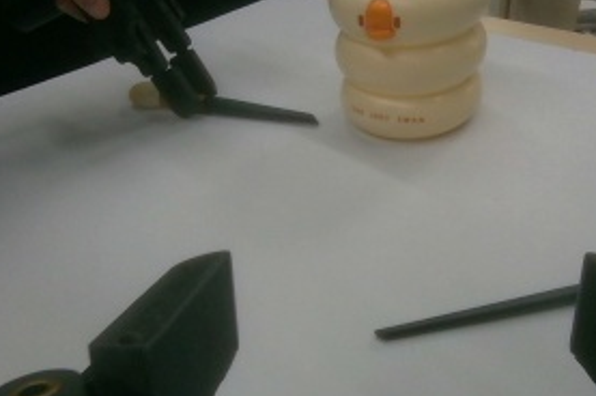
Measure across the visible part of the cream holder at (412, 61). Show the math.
Physical size ~ 9.3 cm
Opposite edges: (338, 63), (480, 63)
Apparent size = 480 - 338 = 142 px
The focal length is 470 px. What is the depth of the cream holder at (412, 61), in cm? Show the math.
Depth = focal length * physical size / apparent size = 470 * 9.3 / 142 = 30.8 cm
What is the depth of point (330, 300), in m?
0.228
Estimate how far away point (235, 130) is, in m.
0.360
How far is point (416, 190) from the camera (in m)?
0.287
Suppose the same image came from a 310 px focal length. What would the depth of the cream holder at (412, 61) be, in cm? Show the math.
Depth = focal length * physical size / apparent size = 310 * 9.3 / 142 = 20.3 cm
